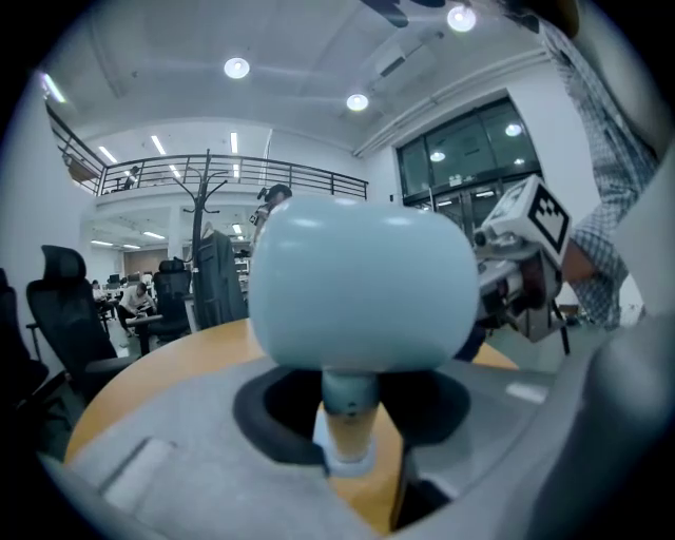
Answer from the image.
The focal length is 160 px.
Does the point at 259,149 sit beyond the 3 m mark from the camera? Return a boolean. True
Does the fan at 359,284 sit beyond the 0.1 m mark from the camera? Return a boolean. False
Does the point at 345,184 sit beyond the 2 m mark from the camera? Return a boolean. True
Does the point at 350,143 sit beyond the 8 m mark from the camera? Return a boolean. False
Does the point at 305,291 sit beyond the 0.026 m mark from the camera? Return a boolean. True
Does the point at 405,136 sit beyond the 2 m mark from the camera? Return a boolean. True
